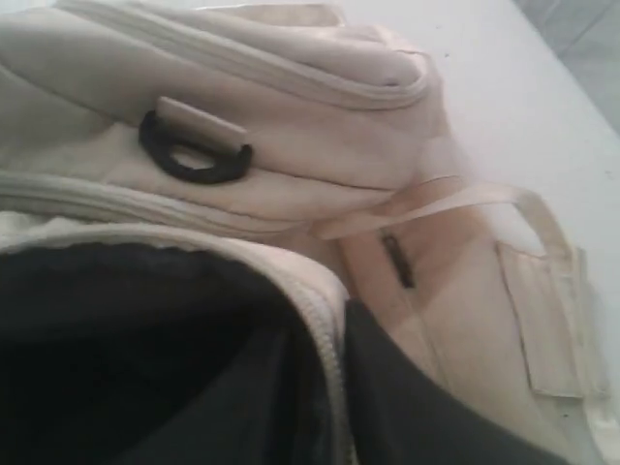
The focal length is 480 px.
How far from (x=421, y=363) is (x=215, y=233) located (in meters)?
0.162

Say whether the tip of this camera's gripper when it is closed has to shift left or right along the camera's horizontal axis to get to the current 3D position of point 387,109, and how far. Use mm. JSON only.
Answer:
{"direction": "right", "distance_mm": 39}

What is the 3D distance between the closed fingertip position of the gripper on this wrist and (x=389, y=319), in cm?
19.7

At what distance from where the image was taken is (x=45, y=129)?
0.196 metres

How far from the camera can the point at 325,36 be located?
0.755 feet

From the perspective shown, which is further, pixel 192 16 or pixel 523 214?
pixel 523 214

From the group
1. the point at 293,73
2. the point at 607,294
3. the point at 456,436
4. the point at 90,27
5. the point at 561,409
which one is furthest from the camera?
the point at 607,294

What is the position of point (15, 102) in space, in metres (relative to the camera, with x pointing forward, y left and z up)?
(0.191, 0.116, 0.044)

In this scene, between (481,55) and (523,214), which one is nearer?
(523,214)

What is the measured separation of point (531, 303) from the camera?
0.322 m

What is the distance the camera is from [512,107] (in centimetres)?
42.8

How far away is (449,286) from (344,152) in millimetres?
127

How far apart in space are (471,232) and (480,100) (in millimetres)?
156

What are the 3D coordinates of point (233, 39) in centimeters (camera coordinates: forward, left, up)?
(21.0, 3.3, 7.7)

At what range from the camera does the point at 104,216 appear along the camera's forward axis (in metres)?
0.195

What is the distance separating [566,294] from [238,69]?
27.5cm

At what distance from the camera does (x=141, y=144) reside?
0.679 feet

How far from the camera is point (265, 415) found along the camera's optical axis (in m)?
0.072

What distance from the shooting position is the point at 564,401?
0.304 meters

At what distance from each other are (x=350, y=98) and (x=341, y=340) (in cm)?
15.9

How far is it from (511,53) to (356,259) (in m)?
0.278

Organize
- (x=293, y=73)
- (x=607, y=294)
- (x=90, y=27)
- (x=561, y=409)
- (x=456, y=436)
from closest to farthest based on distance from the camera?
(x=456, y=436)
(x=90, y=27)
(x=293, y=73)
(x=561, y=409)
(x=607, y=294)

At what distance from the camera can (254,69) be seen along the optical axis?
215mm

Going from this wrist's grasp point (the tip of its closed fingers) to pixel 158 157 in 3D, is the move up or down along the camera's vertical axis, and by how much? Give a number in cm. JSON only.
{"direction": "up", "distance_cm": 5.8}

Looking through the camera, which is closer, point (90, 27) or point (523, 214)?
point (90, 27)

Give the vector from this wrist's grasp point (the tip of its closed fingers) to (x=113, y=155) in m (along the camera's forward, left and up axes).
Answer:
(0.083, 0.084, 0.058)

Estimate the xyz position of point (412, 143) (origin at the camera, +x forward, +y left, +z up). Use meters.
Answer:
(0.266, -0.058, 0.039)
